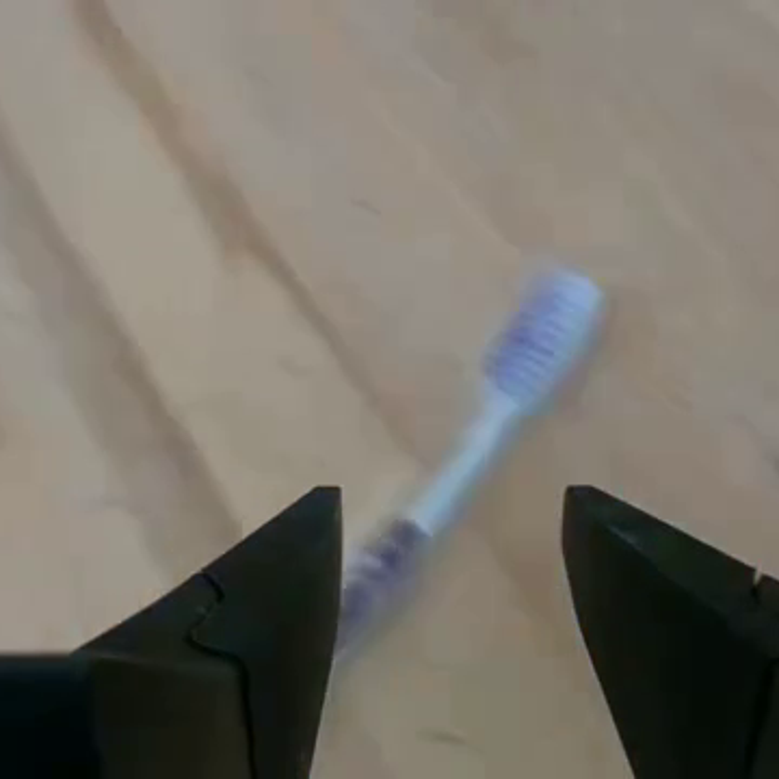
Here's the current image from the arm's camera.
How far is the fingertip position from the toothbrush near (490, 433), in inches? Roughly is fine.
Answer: 2
